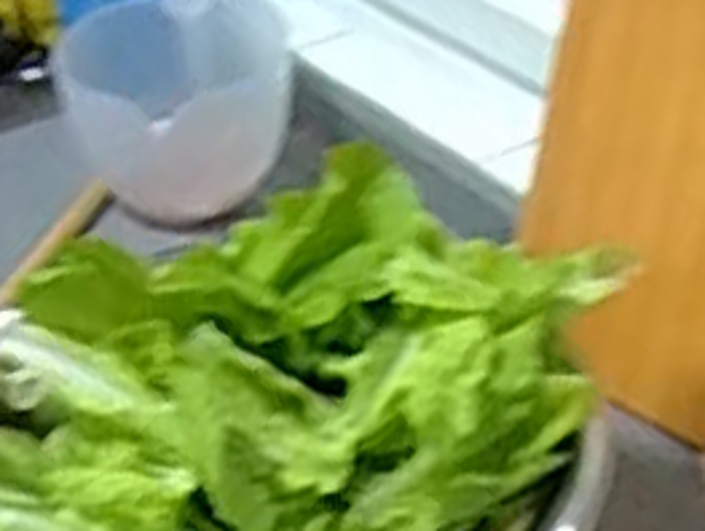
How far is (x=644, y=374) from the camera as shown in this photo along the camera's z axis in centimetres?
80.6

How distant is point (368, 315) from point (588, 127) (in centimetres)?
21.6

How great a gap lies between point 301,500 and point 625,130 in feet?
0.908

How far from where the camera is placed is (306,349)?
63.5cm

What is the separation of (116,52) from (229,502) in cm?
48.9

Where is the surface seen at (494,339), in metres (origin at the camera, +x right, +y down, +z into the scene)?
(0.052, 0.027, 0.612)

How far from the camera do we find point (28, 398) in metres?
0.651

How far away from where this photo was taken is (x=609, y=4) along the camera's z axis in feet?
2.598

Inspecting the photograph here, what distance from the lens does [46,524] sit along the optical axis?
23.46 inches

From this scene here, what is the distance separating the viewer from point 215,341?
0.615 m

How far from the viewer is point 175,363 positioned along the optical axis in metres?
0.620

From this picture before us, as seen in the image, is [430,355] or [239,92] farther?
[239,92]

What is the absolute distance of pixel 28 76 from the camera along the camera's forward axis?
116.4cm

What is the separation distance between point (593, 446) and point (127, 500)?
17.4 cm

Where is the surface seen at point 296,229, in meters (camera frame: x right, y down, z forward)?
(-0.022, -0.014, 0.645)

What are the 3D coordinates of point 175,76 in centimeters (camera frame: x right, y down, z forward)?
(-11.1, -11.8, 103.0)

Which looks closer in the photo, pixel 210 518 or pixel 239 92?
pixel 210 518

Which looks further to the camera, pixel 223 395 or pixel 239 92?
pixel 239 92

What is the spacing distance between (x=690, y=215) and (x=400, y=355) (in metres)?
0.204

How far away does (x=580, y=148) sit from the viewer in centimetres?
80.8

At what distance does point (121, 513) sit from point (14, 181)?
49.5 cm
